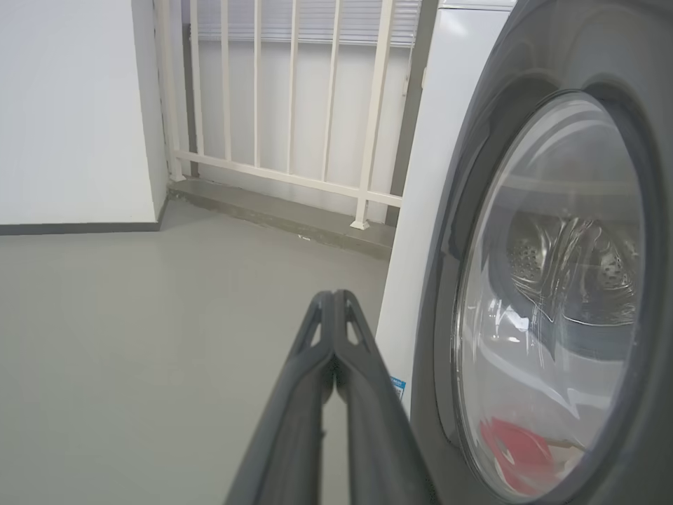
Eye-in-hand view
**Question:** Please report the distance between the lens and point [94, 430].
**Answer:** 57.3 centimetres

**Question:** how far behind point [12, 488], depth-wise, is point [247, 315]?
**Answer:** 46.9 centimetres

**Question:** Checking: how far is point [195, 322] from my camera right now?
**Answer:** 86.5 centimetres

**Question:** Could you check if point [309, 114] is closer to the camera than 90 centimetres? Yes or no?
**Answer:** no

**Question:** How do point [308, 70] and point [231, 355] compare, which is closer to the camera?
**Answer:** point [231, 355]

